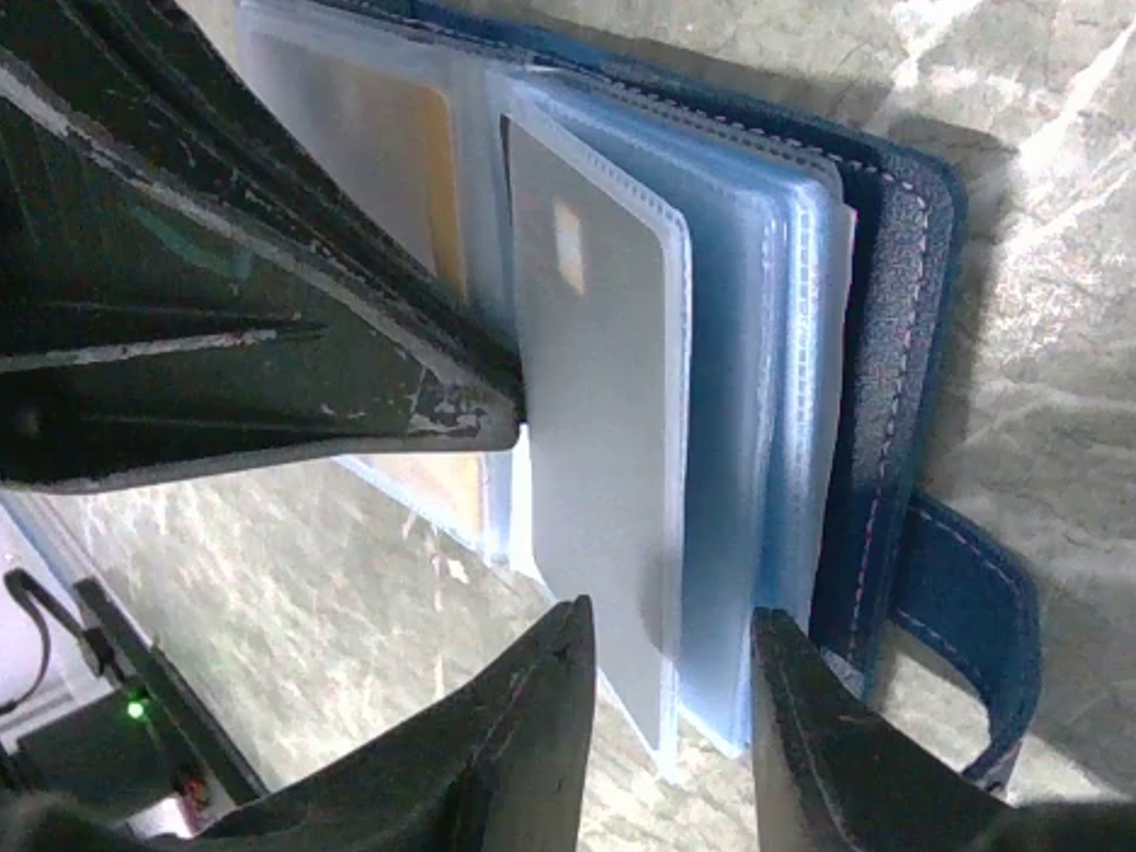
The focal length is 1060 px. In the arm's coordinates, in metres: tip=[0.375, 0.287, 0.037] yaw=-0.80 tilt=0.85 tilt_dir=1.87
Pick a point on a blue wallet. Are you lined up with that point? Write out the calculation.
Blue wallet: at (913, 571)
Where the gripper would land, going straight down: (688, 613)
Error right in the image ≈ 0.027 m
Error up in the image ≈ 0.012 m
Image right, in the arm's axes = (cos(yaw), sin(yaw)) = (cos(-0.80), sin(-0.80)) = (0.697, -0.717)
Image up, in the arm's axes = (-sin(yaw), cos(yaw)) = (0.717, 0.697)
Move = error right × image right + error up × image up = 0.027 × (0.697, -0.717) + 0.012 × (0.717, 0.697) = (0.027, -0.011) m
Goal = tip + move = (0.375, 0.287) + (0.027, -0.011) = (0.402, 0.276) m
Distance to move = √(0.027² + (-0.011)²) = 0.029 m
Lined up (within 0.02 m)? 0.029 ≥ 0.02, so no
